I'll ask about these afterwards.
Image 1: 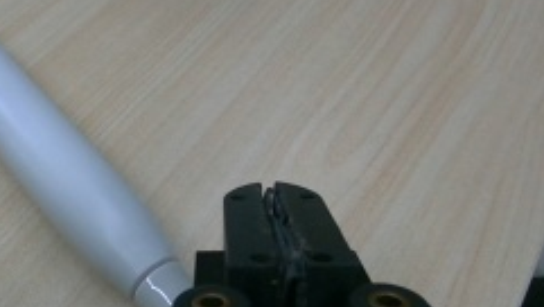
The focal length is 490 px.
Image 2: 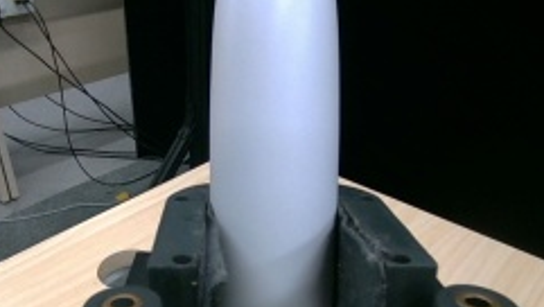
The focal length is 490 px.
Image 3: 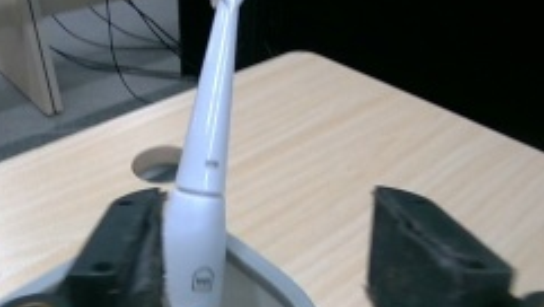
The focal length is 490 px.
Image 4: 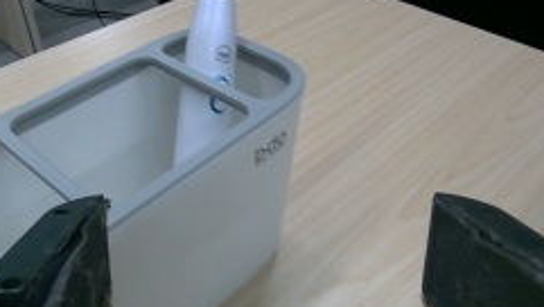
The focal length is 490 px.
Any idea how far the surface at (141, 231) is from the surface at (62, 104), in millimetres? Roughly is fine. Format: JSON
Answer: {"value_mm": 74}
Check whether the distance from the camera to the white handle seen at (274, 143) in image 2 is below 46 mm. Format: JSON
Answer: {"value": false}
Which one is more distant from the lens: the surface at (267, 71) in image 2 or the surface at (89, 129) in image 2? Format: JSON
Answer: {"value": "surface at (89, 129) in image 2"}
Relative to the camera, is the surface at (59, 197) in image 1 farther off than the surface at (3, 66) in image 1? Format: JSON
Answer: {"value": false}
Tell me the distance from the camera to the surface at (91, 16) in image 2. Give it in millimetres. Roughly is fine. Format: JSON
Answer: {"value_mm": 1598}
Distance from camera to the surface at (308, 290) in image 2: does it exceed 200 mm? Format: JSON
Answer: {"value": false}
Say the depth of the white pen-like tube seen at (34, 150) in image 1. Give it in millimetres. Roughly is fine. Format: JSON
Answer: {"value_mm": 148}
